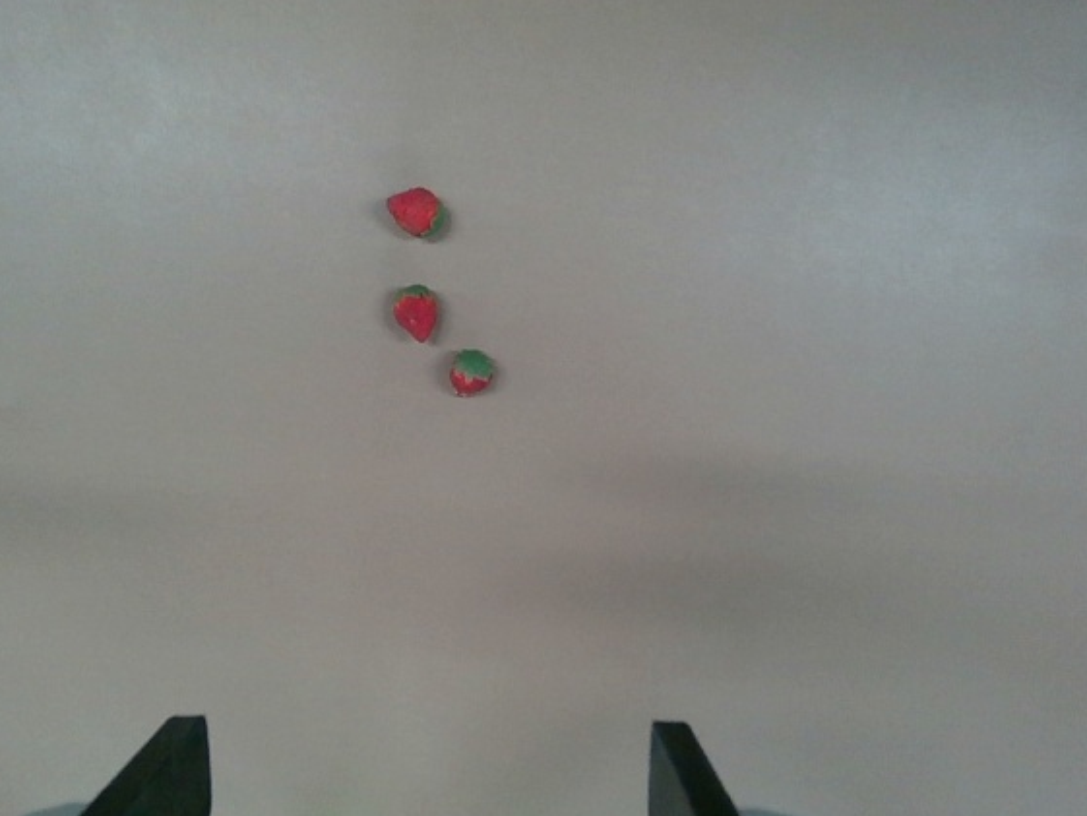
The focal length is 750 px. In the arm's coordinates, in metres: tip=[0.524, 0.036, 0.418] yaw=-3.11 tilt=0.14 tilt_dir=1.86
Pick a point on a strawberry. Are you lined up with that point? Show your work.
Strawberry: at (415, 307)
Where the gripper would land: (447, 407)
Offset right in the picture ≈ -0.021 m
Offset up in the picture ≈ 0.077 m
Picture right, in the arm's axes = (cos(yaw), sin(yaw)) = (cos(-3.11), sin(-3.11)) = (-1.000, -0.032)
Picture up, in the arm's axes = (-sin(yaw), cos(yaw)) = (0.032, -1.000)
Move = offset right × picture right + offset up × picture up = -0.021 × (-1.000, -0.032) + 0.077 × (0.032, -1.000) = (0.023, -0.076) m
Goal = tip + move = (0.524, 0.036) + (0.023, -0.076) = (0.547, -0.040) m
Length of the move = √(0.023² + (-0.076)²) = 0.079 m
Lined up (within 0.02 m)? 0.079 ≥ 0.02, so no
